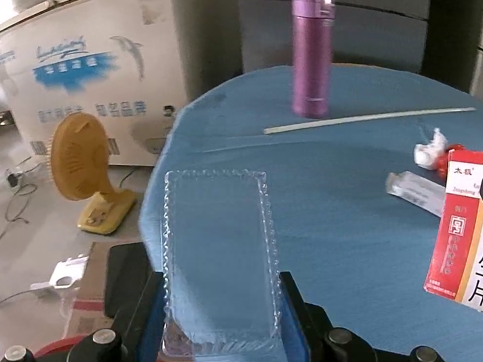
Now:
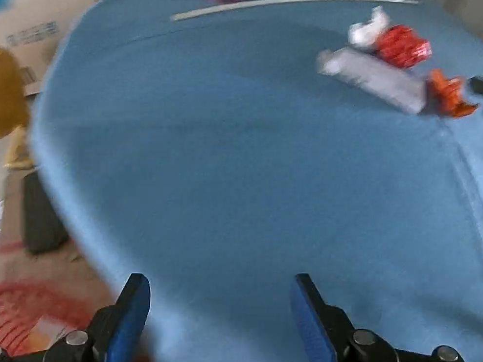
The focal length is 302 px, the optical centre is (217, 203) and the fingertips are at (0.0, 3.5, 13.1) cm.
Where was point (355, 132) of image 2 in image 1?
[411, 248]
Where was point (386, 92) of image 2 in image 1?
[440, 211]
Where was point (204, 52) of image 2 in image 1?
[289, 167]
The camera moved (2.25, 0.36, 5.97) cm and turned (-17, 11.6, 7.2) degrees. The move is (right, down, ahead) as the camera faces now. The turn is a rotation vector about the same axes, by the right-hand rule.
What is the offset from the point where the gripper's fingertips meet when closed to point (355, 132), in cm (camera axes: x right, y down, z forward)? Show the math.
Same point in image 1: (411, 248)
Lens distortion: too large to triangulate
Depth ~ 24.4 cm
Right of the camera ~ 12.3 cm
Down from the camera ~ -6.3 cm
Offset = (right, down, depth) - fingertips = (12.3, -6.3, 24.4) - (0.0, 3.5, 13.1) = (12.3, -9.8, 11.3) cm
Between the fingers? no
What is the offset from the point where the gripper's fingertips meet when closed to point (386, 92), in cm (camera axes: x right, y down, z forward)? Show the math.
Same point in image 1: (440, 211)
Lens distortion: too large to triangulate
Depth ~ 26.2 cm
Right of the camera ~ 17.5 cm
Down from the camera ~ -11.5 cm
Offset = (right, down, depth) - fingertips = (17.5, -11.5, 26.2) - (0.0, 3.5, 13.1) = (17.5, -15.0, 13.1) cm
Between the fingers? no
